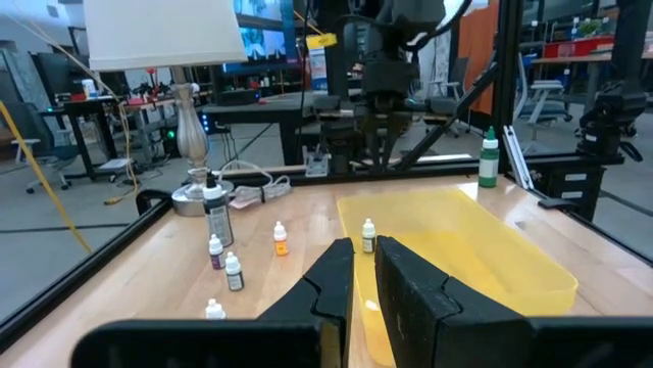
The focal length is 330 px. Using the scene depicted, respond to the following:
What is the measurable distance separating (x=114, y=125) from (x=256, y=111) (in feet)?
11.972

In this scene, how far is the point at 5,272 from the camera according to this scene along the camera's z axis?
6.605ft

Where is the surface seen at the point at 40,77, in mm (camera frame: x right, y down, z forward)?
(-3100, -1179, 3506)

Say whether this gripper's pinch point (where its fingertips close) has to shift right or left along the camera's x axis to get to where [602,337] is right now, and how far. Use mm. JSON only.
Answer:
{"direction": "right", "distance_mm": 20}

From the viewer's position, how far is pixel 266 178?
0.760 metres

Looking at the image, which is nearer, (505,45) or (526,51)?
(505,45)

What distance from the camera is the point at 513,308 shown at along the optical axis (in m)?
0.271

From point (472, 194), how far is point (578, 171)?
11.02 inches

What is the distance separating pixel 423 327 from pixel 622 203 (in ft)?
9.600

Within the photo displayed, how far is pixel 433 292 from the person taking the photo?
6.7 cm

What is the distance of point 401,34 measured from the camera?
14.79 inches

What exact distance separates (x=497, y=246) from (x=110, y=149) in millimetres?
4391

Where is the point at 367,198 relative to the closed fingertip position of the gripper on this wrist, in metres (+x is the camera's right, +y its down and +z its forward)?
(0.049, -0.001, 0.398)

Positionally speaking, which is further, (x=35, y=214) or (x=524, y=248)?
(x=35, y=214)

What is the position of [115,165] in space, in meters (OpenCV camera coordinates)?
(-2.375, -0.247, 3.644)

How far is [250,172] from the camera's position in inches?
30.72

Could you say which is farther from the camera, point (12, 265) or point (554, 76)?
point (554, 76)

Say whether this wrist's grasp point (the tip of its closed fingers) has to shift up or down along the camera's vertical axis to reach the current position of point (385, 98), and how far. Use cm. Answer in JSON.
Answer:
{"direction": "up", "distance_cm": 12.4}

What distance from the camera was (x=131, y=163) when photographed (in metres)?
3.579

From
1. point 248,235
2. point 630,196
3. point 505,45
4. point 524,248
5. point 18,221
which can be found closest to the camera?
point 524,248

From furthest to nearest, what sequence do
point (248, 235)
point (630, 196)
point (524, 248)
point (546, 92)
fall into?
point (546, 92) → point (630, 196) → point (248, 235) → point (524, 248)

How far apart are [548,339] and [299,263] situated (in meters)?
0.439

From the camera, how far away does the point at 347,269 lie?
0.081m

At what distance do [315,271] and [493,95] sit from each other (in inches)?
28.78

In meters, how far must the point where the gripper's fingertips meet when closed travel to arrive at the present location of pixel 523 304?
0.231

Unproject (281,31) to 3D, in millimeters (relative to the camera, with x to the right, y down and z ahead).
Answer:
(-218, -706, 1489)

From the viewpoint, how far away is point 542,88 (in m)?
3.274
